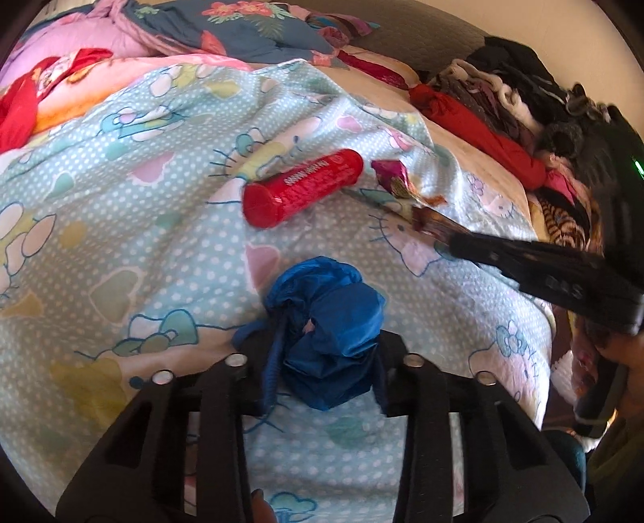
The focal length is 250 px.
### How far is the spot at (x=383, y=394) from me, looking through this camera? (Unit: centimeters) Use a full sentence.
From where the picture was taken, the spot at (x=383, y=394) is about 6.9 cm away.

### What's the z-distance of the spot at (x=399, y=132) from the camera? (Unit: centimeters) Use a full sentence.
Measured from the camera, the spot at (x=399, y=132) is 30.1 cm away.

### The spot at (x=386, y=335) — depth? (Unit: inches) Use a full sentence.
Looking through the camera, the spot at (x=386, y=335) is about 3.7 in away.

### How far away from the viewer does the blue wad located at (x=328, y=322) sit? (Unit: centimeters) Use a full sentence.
From the lens, the blue wad located at (x=328, y=322) is about 8.8 cm away.

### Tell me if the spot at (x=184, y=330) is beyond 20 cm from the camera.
no

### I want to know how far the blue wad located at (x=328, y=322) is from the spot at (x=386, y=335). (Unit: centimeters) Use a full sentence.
As the crow flies, the blue wad located at (x=328, y=322) to the spot at (x=386, y=335) is 2.6 cm.

